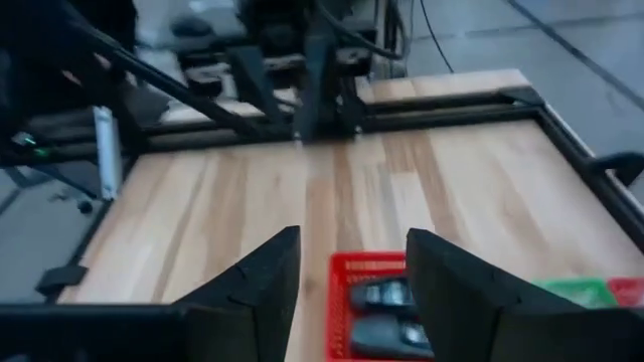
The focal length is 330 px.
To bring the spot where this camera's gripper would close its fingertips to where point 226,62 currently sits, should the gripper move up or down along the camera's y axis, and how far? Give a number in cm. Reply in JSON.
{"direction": "up", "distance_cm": 12.5}

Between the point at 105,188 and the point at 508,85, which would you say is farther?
the point at 508,85

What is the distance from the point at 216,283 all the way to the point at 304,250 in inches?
14.69

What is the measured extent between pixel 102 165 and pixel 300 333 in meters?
0.44

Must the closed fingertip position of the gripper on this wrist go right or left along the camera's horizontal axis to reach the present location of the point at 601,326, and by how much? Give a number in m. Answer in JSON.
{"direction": "right", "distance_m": 0.023}

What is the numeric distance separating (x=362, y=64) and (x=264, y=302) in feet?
1.01

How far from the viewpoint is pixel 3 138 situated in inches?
23.57

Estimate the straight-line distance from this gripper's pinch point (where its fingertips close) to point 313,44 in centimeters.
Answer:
21.9

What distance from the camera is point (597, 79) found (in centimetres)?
212.6

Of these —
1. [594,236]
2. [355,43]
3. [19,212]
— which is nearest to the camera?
[355,43]

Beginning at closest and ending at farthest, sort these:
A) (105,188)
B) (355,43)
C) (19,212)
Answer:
(355,43) → (105,188) → (19,212)

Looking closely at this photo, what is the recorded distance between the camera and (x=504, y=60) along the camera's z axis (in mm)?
2413

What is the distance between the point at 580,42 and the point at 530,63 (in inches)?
20.92

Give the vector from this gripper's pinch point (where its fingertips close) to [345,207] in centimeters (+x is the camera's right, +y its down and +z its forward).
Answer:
(2.2, 1.8, 36.7)

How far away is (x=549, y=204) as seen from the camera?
0.44 metres

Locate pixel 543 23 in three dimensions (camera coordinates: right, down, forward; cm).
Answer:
(190.6, -137.3, 279.0)

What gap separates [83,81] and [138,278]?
32.0 centimetres

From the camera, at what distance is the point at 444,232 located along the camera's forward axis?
16.91 inches

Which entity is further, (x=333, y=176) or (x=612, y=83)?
(x=612, y=83)

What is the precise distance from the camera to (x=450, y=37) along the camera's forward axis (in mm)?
2772

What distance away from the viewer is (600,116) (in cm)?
186.3

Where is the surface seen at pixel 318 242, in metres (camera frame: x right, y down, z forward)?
(-0.006, 0.081, 0.439)

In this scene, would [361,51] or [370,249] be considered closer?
[361,51]

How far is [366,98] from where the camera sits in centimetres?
66.5

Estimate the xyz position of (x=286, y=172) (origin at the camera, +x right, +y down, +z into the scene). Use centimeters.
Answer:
(-6.1, -1.7, 54.1)

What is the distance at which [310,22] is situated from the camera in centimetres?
28.7

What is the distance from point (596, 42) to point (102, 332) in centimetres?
338.7
